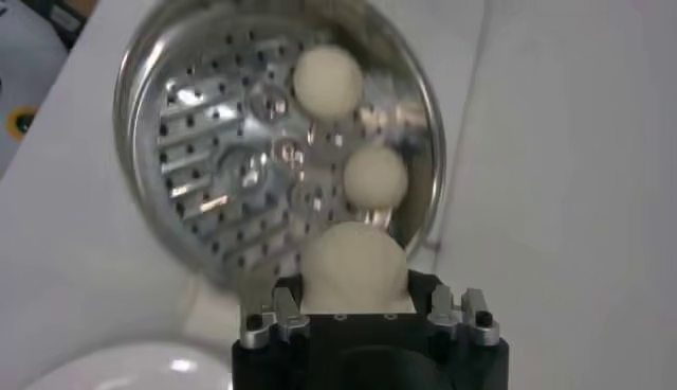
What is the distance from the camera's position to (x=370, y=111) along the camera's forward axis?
1.358 feet

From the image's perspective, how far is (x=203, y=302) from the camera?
26.6cm

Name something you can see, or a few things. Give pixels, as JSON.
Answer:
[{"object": "baozi", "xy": [354, 265]}]

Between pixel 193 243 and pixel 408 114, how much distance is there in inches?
10.34

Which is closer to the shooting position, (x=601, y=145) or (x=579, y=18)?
(x=601, y=145)

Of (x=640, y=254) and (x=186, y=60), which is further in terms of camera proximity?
(x=640, y=254)

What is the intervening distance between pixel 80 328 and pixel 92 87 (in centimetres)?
28.5

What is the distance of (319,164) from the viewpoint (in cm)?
37.8

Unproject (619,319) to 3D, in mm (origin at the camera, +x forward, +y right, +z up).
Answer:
(366, 296, -125)

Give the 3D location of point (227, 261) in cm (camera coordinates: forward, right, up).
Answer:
(32.6, -10.6, -5.6)

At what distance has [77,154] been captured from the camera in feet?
1.342

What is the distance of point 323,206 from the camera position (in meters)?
0.375

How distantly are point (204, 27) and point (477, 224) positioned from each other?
477 millimetres

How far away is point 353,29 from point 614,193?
365 mm

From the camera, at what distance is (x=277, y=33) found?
376 millimetres

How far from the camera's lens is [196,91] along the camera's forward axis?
0.330 metres

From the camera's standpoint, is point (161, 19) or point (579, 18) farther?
point (579, 18)

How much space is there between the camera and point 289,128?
36.8 centimetres
